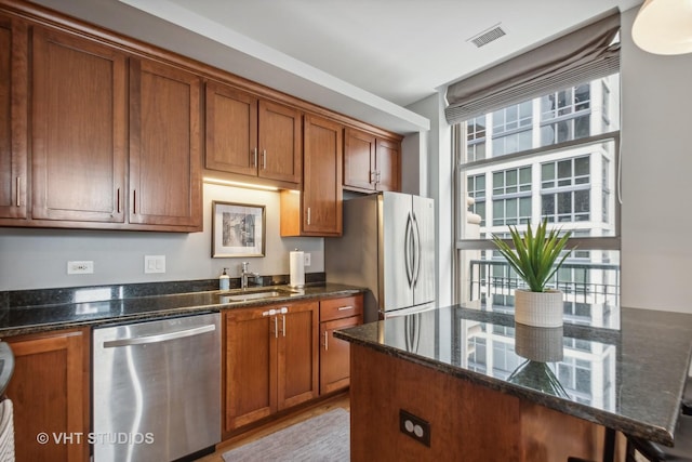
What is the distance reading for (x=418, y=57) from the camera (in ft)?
9.30

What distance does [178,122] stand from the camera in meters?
2.24

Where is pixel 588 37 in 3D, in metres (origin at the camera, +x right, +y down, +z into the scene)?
(1.83, -1.46, 2.56)

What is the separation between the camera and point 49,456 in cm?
156

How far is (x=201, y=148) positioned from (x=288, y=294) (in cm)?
120

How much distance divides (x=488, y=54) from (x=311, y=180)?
1.80 metres

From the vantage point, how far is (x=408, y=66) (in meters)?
2.98

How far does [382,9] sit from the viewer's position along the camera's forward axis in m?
2.24

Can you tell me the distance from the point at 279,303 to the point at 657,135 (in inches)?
110

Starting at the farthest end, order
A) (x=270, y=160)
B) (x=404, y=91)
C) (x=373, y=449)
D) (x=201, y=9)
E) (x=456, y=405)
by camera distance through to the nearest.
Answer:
1. (x=404, y=91)
2. (x=270, y=160)
3. (x=201, y=9)
4. (x=373, y=449)
5. (x=456, y=405)

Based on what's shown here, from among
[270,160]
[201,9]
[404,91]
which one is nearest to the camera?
[201,9]

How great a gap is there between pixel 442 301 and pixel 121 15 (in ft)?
10.9

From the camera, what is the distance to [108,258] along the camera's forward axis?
2.22 meters

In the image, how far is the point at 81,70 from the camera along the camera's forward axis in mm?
1906

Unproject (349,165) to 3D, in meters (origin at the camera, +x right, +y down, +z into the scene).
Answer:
(0.04, -0.63, 3.27)

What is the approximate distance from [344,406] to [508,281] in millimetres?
1971

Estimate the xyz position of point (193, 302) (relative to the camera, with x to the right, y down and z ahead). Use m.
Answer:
(-0.97, 0.45, 2.16)

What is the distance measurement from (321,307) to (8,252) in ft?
6.32

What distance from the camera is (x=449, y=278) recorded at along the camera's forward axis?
3.56 meters

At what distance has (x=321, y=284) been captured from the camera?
327 cm

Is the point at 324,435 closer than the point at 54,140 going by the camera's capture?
No

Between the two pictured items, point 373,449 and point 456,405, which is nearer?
point 456,405
